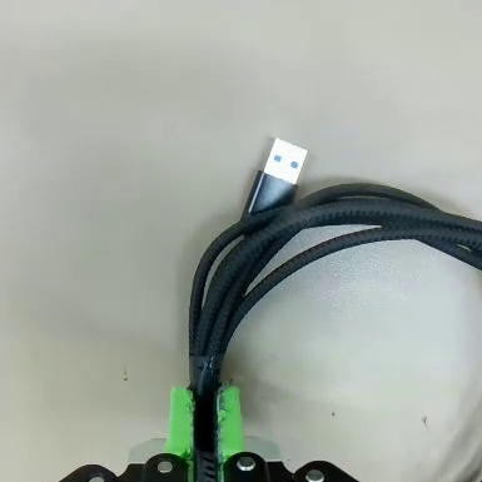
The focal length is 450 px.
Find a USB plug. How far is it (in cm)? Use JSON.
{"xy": [273, 187], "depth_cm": 14.9}
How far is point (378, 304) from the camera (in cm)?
16.1
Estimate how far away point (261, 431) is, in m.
0.17
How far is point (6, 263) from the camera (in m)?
0.16
